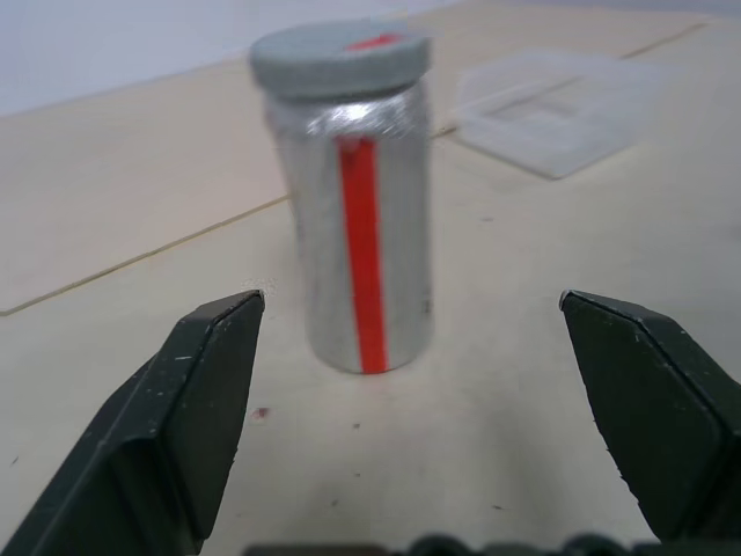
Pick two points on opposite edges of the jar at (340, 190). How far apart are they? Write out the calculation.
True size: about 11.2 cm
Opposite edges: (339, 22), (342, 369)
Apparent size = sqrt((342 - 339)^2 + (369 - 22)^2) = 347 px
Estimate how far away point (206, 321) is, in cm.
7.8
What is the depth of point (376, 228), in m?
0.129
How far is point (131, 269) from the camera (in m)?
0.224
